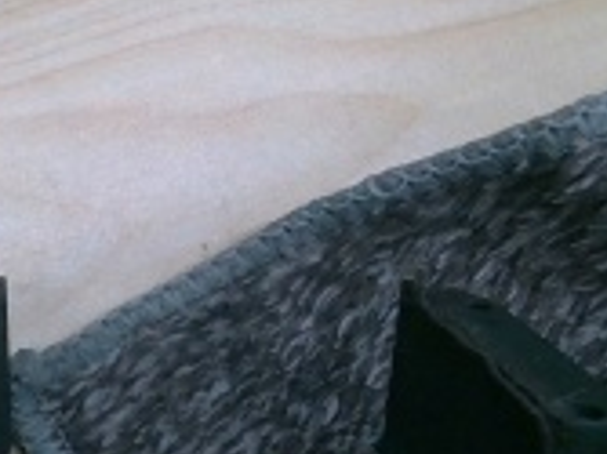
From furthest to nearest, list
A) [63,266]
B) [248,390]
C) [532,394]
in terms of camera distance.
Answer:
[63,266] > [248,390] > [532,394]

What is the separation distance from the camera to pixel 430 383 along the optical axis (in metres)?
0.09

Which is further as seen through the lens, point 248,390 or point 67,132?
point 67,132

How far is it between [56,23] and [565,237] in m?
0.09

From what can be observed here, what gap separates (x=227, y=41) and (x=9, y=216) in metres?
0.05

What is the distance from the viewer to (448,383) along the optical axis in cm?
8.7

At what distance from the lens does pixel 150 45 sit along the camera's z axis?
142 mm

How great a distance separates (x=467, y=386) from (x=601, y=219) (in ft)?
0.17

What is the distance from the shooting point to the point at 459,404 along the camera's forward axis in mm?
85

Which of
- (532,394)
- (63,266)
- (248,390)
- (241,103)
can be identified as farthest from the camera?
(241,103)

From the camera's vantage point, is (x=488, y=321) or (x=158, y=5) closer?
(x=488, y=321)

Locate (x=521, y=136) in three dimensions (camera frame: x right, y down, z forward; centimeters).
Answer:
(3.1, -1.3, 12.9)

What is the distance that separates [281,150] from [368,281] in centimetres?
3.7

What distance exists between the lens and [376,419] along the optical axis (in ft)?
0.33

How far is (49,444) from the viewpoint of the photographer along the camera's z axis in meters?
0.09

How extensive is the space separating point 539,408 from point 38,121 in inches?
3.59

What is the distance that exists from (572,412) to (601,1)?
0.12 metres

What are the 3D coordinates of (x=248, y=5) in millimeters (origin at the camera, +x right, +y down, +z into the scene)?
(-11, -41, 153)

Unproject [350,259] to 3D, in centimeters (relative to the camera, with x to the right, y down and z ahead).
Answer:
(0.6, 0.5, 11.3)

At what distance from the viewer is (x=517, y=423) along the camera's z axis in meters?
0.08

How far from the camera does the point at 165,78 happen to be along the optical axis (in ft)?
0.46

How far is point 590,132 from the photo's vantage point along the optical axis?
129 millimetres
